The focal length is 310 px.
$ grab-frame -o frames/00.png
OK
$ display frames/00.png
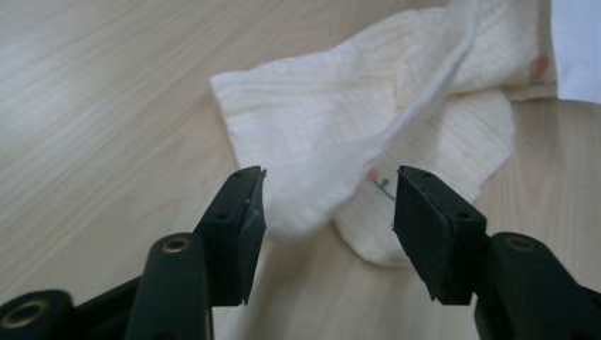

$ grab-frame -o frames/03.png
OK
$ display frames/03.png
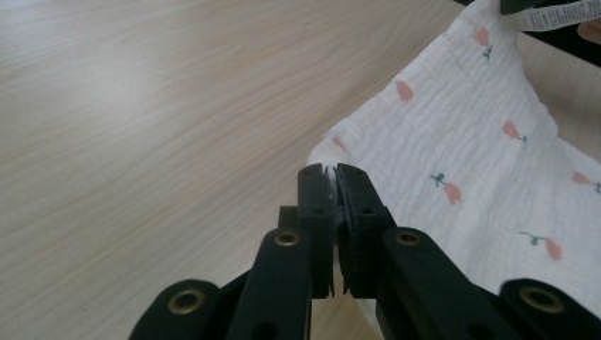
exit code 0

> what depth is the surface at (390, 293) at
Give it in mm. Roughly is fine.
70
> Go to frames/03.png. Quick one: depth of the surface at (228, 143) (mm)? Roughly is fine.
213
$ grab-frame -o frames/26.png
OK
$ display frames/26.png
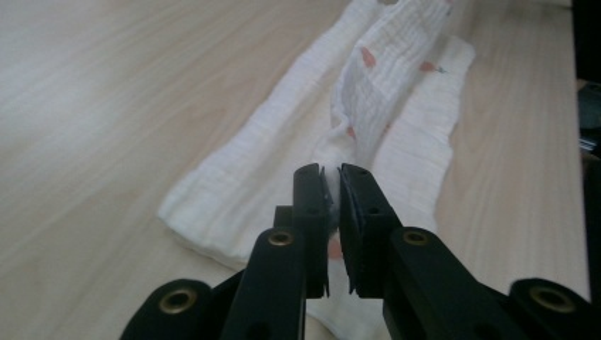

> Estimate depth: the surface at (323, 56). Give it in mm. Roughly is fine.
264
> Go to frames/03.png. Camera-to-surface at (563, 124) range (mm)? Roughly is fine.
307
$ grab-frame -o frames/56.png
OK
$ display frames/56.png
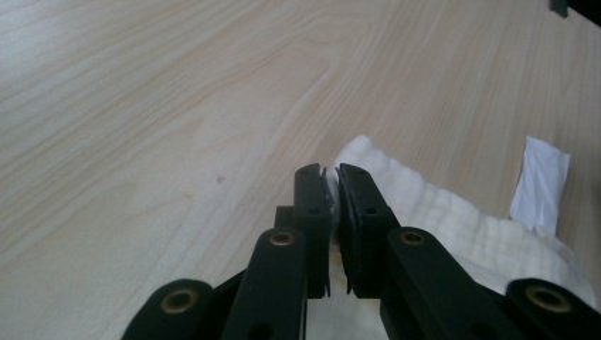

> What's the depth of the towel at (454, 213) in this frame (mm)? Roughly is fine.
147
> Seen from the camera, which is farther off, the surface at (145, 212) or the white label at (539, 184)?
white label at (539, 184)
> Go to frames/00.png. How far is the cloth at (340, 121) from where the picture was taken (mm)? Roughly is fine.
186
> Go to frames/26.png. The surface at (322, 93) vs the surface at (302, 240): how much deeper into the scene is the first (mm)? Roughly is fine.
168
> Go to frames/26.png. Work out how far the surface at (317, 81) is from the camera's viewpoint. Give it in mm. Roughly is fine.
245
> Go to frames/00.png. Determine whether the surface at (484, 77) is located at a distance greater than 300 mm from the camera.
no
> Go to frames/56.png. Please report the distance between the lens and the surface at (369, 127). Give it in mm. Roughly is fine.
172
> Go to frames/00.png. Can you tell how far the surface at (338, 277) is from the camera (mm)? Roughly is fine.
136
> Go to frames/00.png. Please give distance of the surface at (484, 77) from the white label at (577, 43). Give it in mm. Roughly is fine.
47
